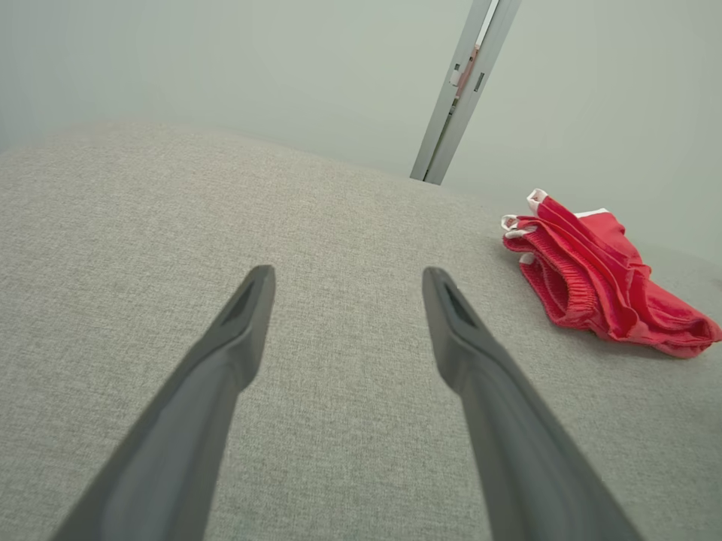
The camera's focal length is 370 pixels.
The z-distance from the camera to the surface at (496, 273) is 344 millimetres.
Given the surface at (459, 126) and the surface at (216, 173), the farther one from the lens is the surface at (459, 126).
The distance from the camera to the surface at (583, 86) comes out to 729 millimetres.
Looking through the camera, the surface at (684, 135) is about 788 millimetres away.
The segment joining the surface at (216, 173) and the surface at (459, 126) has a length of 583 millimetres.
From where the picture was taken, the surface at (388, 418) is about 211 millimetres away.
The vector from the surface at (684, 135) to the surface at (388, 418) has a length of 964 millimetres.
